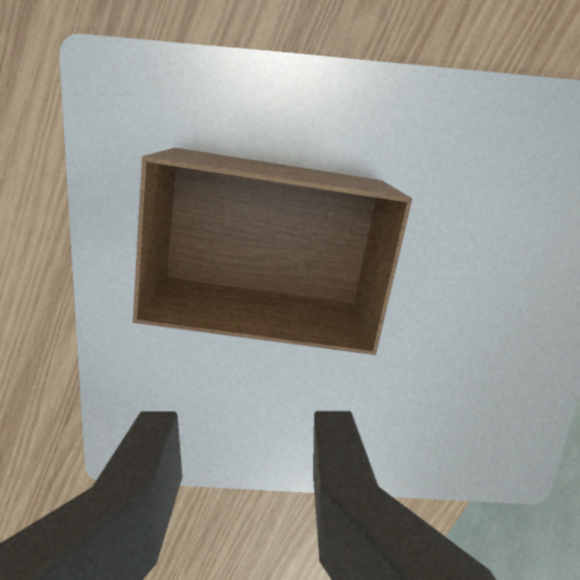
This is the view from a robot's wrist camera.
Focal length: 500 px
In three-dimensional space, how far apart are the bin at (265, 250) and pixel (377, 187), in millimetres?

103 mm.

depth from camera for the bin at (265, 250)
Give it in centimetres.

36.3 cm.

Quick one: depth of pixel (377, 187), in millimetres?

294 mm.

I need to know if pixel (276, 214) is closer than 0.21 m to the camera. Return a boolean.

False

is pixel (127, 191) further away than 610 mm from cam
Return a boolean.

False

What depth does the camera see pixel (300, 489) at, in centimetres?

43.7 cm.

